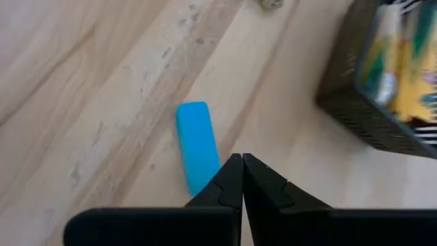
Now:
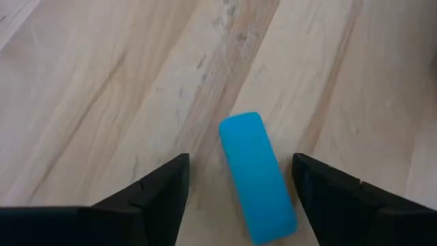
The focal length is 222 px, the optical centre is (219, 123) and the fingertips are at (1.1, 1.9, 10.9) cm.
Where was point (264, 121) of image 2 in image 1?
[210, 110]
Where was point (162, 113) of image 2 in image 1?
[127, 88]
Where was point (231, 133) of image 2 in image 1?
[186, 116]
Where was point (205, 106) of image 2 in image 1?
[165, 90]
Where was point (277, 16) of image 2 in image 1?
[228, 33]
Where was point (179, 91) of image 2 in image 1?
[144, 73]
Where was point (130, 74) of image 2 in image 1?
[98, 47]
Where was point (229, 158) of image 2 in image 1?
[182, 136]
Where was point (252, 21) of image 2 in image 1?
[210, 31]
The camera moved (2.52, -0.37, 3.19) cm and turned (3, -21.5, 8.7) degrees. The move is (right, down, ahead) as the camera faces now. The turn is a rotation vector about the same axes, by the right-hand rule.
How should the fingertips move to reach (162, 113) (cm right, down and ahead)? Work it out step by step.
Same point in image 1: (127, 88)
Lens distortion: small
Without the rotation = (127, 88) rotated by (-3, 21.5, -8.7) degrees = (212, 109)
Parallax in x = 212 − 162 = 50 px
Pixels from centre = 212 − 219 = -7 px
Depth = (focal length × move right − pixels from centre × move ahead) ÷ parallax = (222 × 2.52 − (-7) × 3.19) ÷ 50 = (559.44 − (-22.33)) ÷ 50 = 581.77 ÷ 50 = 11.6 cm
Right of the camera = (x − centre x) × depth ÷ focal length = (162 − 219) × 11.6 ÷ 222 = -3.0 cm
Down from the camera = (y − centre y) × depth ÷ focal length = (113 − 123) × 11.6 ÷ 222 = -0.5 cm
Offset = (right, down, depth) − fingertips = (-3.0, -0.5, 11.6) − (1.1, 1.9, 10.9) = (-4.1, -2.4, 0.7) cm
Between the fingers? no
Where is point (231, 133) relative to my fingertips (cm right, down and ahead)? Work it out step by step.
Same point in image 1: (186, 116)
Lens distortion: small
Without the rotation = (186, 116) rotated by (-3, 21.5, -8.7) degrees = (270, 126)
Parallax in x = 270 − 231 = 39 px
Pixels from centre = 270 − 219 = 51 px
Depth = (focal length × move right − pixels from centre × move ahead) ÷ parallax = (222 × 2.52 − 51 × 3.19) ÷ 39 = (559.44 − 162.69) ÷ 39 = 396.75 ÷ 39 = 10.2 cm
Right of the camera = (x − centre x) × depth ÷ focal length = (231 − 219) × 10.2 ÷ 222 = 0.6 cm
Down from the camera = (y − centre y) × depth ÷ focal length = (133 − 123) × 10.2 ÷ 222 = 0.5 cm
Offset = (right, down, depth) − fingertips = (0.6, 0.5, 10.2) − (1.1, 1.9, 10.9) = (-0.5, -1.4, -0.7) cm
Between the fingers? maybe
